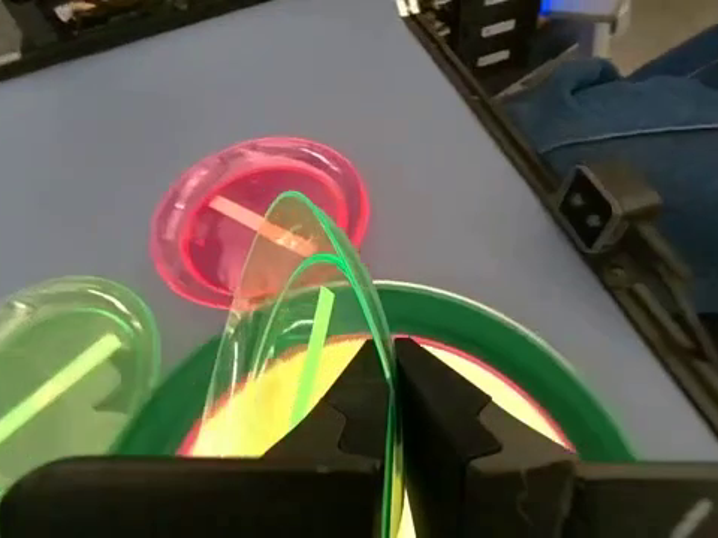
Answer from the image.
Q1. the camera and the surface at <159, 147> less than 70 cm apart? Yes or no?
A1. Yes.

